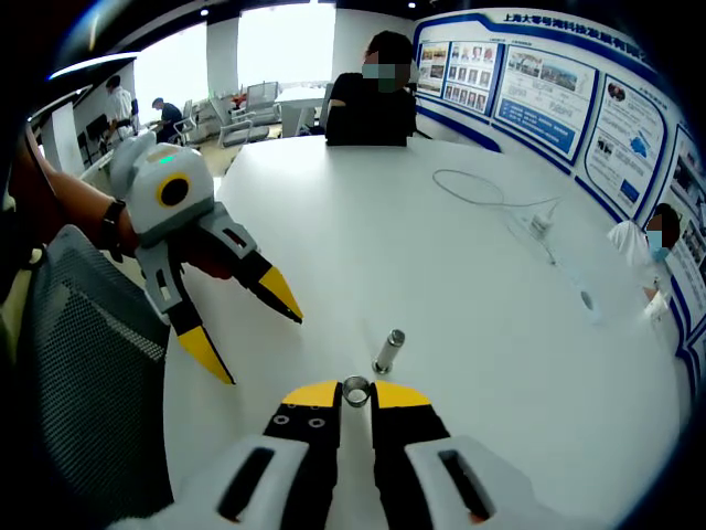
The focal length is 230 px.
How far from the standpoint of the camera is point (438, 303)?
0.768 ft

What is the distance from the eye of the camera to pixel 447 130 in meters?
2.769

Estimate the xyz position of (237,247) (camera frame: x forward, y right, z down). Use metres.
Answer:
(0.170, -0.097, -0.020)

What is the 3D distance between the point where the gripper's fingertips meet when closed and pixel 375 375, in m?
0.060

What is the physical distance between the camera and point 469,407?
0.159 meters

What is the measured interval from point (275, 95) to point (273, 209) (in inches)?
120.90

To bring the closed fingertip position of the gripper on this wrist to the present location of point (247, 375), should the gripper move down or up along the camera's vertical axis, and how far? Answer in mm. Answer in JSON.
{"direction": "down", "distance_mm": 26}

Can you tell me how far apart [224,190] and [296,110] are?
75.44 inches

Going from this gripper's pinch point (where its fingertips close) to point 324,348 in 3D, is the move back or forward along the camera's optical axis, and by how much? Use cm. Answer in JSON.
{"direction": "forward", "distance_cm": 6.7}

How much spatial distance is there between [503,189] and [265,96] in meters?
3.126

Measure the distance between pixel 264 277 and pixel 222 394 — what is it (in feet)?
0.357

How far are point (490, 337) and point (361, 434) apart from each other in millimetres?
159

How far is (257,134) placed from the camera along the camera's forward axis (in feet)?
5.798

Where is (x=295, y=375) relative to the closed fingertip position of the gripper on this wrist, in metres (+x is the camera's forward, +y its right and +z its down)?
(0.048, -0.055, 0.024)

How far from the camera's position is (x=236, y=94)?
2607 millimetres

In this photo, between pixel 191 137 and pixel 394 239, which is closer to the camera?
pixel 394 239

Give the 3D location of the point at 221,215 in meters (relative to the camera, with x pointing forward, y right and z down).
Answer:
(0.175, -0.120, -0.049)

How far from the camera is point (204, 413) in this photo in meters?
0.136

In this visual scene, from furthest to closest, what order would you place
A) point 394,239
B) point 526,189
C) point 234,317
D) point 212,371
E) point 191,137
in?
point 191,137, point 526,189, point 394,239, point 234,317, point 212,371

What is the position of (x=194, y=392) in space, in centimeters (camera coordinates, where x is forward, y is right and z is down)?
(14.6, -14.3, 10.6)

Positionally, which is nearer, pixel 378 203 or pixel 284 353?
pixel 284 353

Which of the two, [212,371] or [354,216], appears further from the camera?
[354,216]

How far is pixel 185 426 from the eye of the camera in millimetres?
123

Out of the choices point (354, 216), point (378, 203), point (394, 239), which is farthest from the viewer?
point (378, 203)

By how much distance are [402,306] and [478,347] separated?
0.090m

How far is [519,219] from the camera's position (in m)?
0.382

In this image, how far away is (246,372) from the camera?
0.169m
